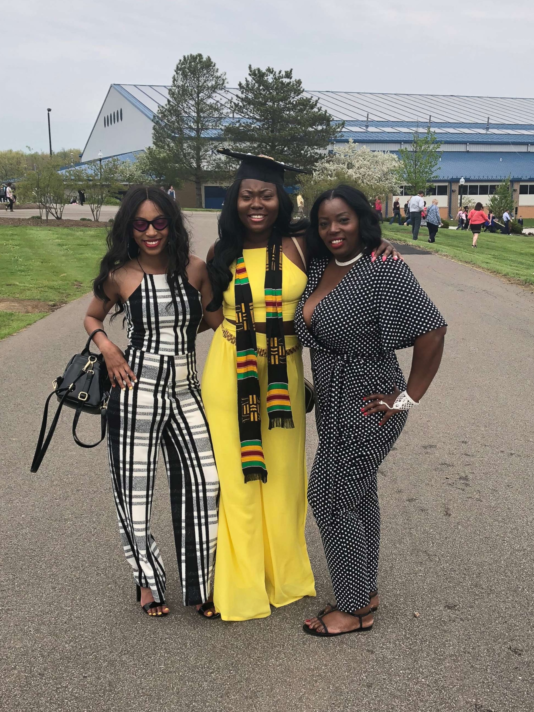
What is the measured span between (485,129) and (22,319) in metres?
66.5

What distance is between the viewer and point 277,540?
3.10 m

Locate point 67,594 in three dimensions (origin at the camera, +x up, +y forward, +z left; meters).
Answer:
(-1.16, 3.24, 0.97)

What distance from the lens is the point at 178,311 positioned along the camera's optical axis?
2.98m

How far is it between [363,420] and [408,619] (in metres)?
0.99

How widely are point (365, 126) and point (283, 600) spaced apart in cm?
6366

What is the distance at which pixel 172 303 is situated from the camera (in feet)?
9.75

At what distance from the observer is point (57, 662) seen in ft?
8.95

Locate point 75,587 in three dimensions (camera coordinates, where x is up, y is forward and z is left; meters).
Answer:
(-1.15, 3.30, 0.95)

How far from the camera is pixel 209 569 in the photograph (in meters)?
3.09

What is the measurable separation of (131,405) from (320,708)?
4.73 ft

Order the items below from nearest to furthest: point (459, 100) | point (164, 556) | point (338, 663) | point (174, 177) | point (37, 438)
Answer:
point (338, 663)
point (164, 556)
point (37, 438)
point (174, 177)
point (459, 100)

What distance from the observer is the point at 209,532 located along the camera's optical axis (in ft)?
10.0

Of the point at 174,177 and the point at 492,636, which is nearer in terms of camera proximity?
the point at 492,636

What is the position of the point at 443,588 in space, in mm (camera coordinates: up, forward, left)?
(-1143, 3265, -870)

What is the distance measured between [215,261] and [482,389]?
176 inches

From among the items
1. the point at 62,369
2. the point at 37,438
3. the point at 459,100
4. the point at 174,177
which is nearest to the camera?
the point at 37,438

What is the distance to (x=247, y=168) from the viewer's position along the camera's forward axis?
300 cm

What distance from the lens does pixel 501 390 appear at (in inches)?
261

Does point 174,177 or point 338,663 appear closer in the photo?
point 338,663

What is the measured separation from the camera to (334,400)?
284 centimetres

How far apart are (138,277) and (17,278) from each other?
12.2 metres

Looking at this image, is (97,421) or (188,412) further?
(97,421)
